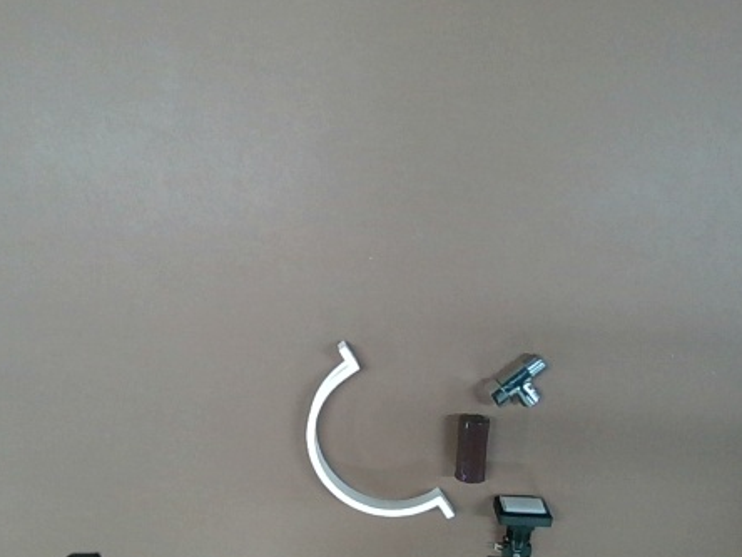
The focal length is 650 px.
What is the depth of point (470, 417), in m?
0.62
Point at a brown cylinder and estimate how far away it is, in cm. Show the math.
Location: (472, 434)
Endpoints: (468, 482), (474, 416)
Apparent span = sqrt((474 - 468)**2 + (482 - 416)**2) = 66 px
Real span ~ 6.4 cm
Distance = focal length * real span / apparent span = 650 * 6.4 / 66 = 63.0 cm
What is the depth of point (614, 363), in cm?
61.5
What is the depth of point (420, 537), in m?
0.66
